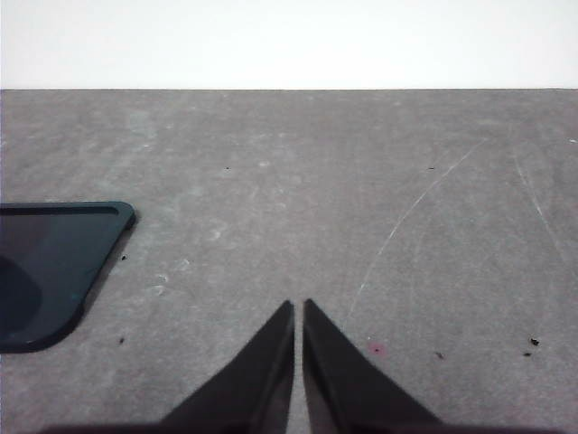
Query: Say the depth of the surface at x=479, y=103. Report lengths in centimetres. Leave out the unit.
Result: 62.1
Query: Is the separation between the surface at x=318, y=346 and the camera under 6 cm? Write 1 for yes and 0 for no.
Result: 0
Query: When you look at this photo, can you tell me which of the two, the surface at x=297, y=57 or the surface at x=188, y=196, is positioned farther away from the camera that took it?
Result: surface at x=297, y=57
Query: What's the depth to the surface at x=475, y=352 (centimetres)? Leave out the unit.
Result: 24.7
Query: From this vantage point, how far off is the surface at x=357, y=327 (centimetres)? Leave out the unit.
Result: 26.3
Query: camera to the surface at x=285, y=115 distance pls
Report lengths in centimetres. Leave out the unit.
Result: 58.4
Query: Estimate the real-world distance between the surface at x=357, y=327 and the surface at x=297, y=57. Report lengths in centimetres. Leave out the unit.
Result: 51.0
Query: Please determine how far apart the surface at x=479, y=103 and the surface at x=188, y=196 are. Report lengths in centimetres. Leave out the unit.
Result: 46.8
